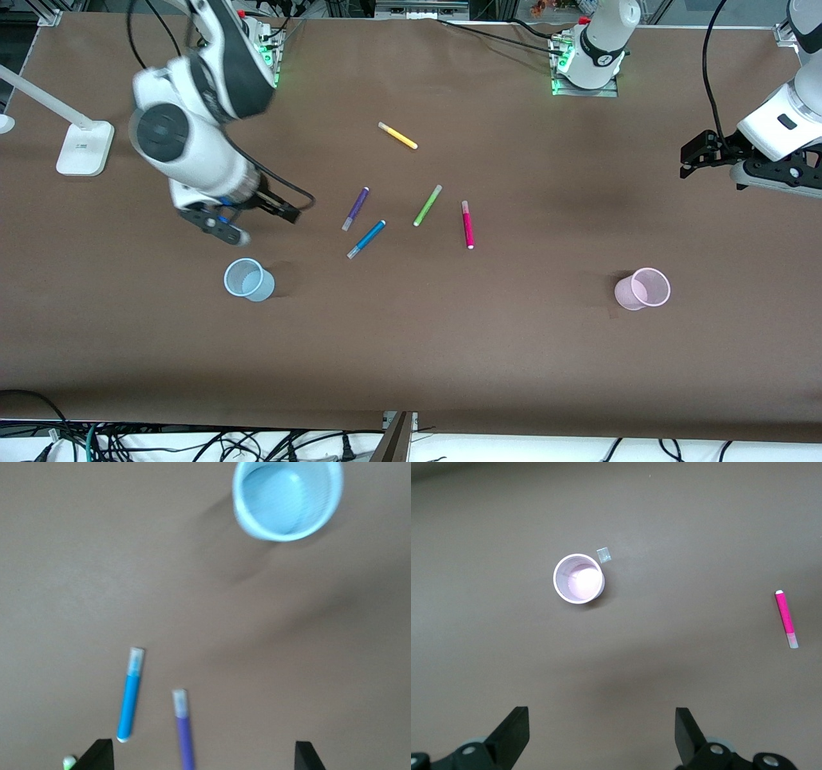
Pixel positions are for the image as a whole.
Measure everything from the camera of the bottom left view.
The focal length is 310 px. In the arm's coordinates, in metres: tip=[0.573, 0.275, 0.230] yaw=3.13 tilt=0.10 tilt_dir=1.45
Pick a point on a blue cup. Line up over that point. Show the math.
Blue cup: pixel (288, 488)
Spot straight below the gripper: (219, 641)
Error right in the picture: about 0.081 m
Error up in the picture: about 0.181 m
Picture right, in the arm's axes = (cos(yaw), sin(yaw)) = (cos(3.13), sin(3.13)) = (-1.000, 0.012)
Picture up, in the arm's axes = (-sin(yaw), cos(yaw)) = (-0.012, -1.000)
Move = error right * picture right + error up * picture up = 0.081 * (-1.000, 0.012) + 0.181 * (-0.012, -1.000) = (-0.083, -0.180) m
Target = tip + move = (0.573, 0.275) + (-0.083, -0.180) = (0.490, 0.095) m
Distance to move = sqrt((-0.083)^2 + (-0.180)^2) = 0.198 m
Already lined up (within 0.02 m)? 0.198 >= 0.02, so no
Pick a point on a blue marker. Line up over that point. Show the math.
Blue marker: pixel (130, 694)
Spot straight below the gripper: (219, 641)
Error right in the picture: about -0.117 m
Error up in the picture: about -0.066 m
Picture right, in the arm's axes = (cos(yaw), sin(yaw)) = (cos(3.13), sin(3.13)) = (-1.000, 0.012)
Picture up, in the arm's axes = (-sin(yaw), cos(yaw)) = (-0.012, -1.000)
Move = error right * picture right + error up * picture up = -0.117 * (-1.000, 0.012) + (-0.066) * (-0.012, -1.000) = (0.118, 0.065) m
Target = tip + move = (0.573, 0.275) + (0.118, 0.065) = (0.691, 0.340) m
Distance to move = sqrt(0.118^2 + 0.065^2) = 0.135 m
Already lined up (within 0.02 m)? 0.135 >= 0.02, so no
